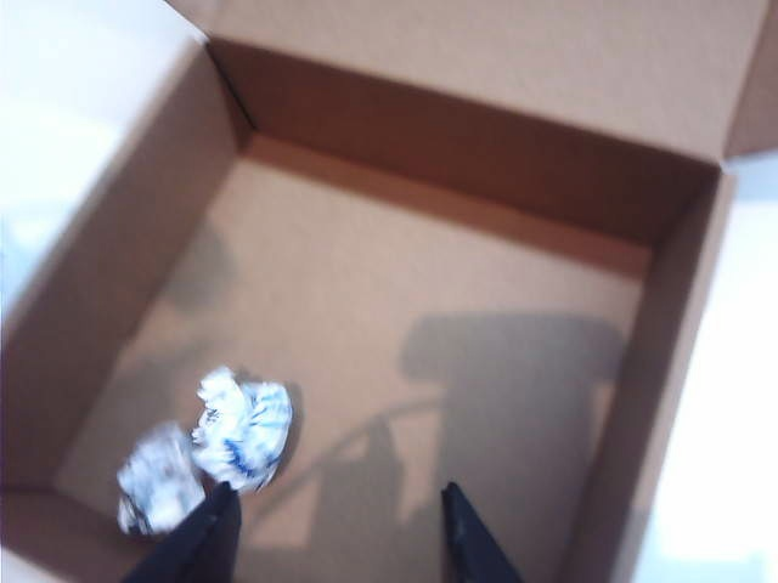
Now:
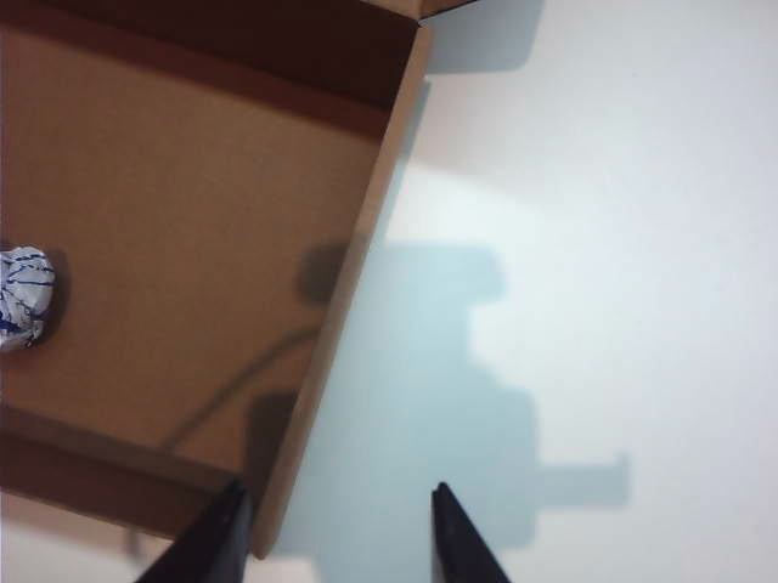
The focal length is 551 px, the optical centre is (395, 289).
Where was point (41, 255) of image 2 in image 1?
[281, 393]
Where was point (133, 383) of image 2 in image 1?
[356, 541]
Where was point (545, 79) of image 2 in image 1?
out of view
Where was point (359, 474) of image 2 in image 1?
out of view
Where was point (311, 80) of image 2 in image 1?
[556, 215]
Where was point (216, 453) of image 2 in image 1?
out of view
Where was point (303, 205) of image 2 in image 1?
[544, 351]
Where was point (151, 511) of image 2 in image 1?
out of view
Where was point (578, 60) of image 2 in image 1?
out of view
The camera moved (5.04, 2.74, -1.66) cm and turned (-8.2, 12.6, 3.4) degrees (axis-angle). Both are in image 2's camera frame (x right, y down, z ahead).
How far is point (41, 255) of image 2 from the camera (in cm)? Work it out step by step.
Match in image 1: (281, 393)
Lens distortion: small
Without the rotation = (281, 393) rotated by (8.2, -12.6, -3.4) degrees = (154, 328)
Shift in x = 154 - 41 = 113 px
Pixels from centre = 154 - 395 = -241 px
Depth = (focal length * move right - pixels from centre * move ahead) / shift = (551 * 5.04 - (-241) * (-1.66)) / 113 = (2777.04 - 400.06) / 113 = 2376.98 / 113 = 21.0 cm
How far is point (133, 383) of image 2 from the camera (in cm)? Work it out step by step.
Match in image 1: (356, 541)
Lens distortion: small
Without the rotation = (356, 541) rotated by (8.2, -12.6, -3.4) degrees = (248, 463)
Shift in x = 248 - 133 = 115 px
Pixels from centre = 248 - 395 = -147 px
Depth = (focal length * move right - pixels from centre * move ahead) / shift = (551 * 5.04 - (-147) * (-1.66)) / 115 = (2777.04 - 244.02) / 115 = 2533.02 / 115 = 22.0 cm
